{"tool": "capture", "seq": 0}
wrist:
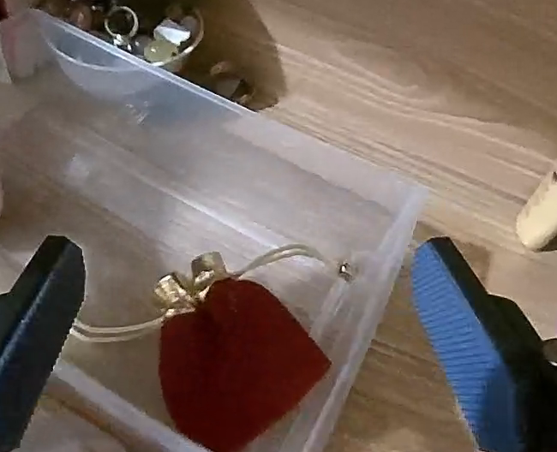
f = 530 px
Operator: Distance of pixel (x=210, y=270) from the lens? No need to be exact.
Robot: 26 cm, roughly.
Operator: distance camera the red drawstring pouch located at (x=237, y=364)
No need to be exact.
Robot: About 23 cm from the camera.
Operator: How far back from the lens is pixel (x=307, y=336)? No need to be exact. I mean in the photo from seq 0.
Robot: I'd estimate 23 cm.
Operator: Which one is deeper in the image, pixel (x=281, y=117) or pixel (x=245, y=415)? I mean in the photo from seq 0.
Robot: Pixel (x=281, y=117) lies farther out.
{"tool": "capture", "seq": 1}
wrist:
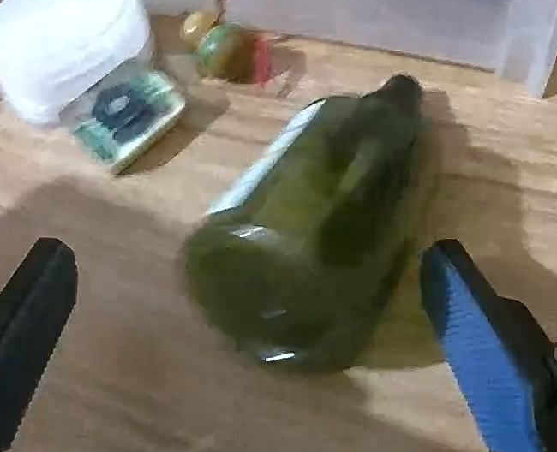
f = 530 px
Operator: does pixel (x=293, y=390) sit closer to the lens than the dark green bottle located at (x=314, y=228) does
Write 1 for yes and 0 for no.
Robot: 0
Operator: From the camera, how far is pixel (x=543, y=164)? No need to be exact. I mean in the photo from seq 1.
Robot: Somewhere near 15 cm.
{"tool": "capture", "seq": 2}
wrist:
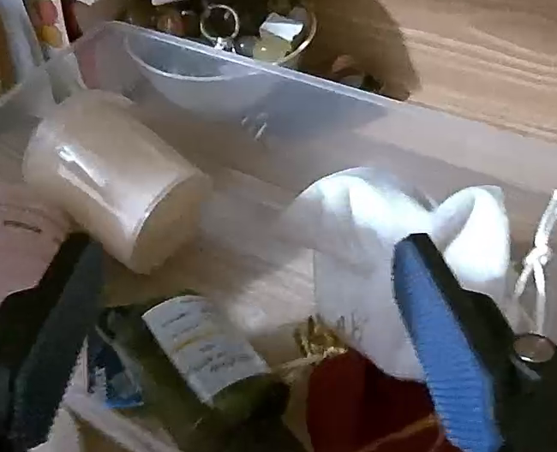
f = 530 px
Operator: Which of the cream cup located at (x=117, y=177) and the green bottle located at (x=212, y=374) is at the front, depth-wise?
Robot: That's the green bottle.
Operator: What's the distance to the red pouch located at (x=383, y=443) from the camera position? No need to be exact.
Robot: Close to 16 cm.
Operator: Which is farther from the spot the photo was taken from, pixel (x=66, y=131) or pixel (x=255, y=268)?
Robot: Pixel (x=255, y=268) lies farther out.
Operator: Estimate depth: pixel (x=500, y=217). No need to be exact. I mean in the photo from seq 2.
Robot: The camera is 16 cm from pixel (x=500, y=217).
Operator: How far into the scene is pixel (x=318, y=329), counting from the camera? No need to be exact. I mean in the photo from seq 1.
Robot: I'd estimate 11 cm.
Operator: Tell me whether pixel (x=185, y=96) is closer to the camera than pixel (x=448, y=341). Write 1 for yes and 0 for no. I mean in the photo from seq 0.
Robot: 0
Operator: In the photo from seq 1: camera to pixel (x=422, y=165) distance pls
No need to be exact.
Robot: Estimated at 13 cm.
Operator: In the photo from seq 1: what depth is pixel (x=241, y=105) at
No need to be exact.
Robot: Its depth is about 17 cm.
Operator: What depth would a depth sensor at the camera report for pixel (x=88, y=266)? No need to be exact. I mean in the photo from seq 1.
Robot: Depth: 15 cm.
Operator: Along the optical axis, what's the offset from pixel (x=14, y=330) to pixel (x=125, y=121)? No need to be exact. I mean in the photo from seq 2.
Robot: Roughly 14 cm.
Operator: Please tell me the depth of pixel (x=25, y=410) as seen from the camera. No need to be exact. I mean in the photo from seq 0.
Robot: 8 cm from the camera.
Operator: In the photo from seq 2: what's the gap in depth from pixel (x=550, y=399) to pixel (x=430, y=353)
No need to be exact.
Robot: 3 cm, approximately.
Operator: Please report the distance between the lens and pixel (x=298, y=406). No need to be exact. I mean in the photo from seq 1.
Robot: It's 12 cm away.
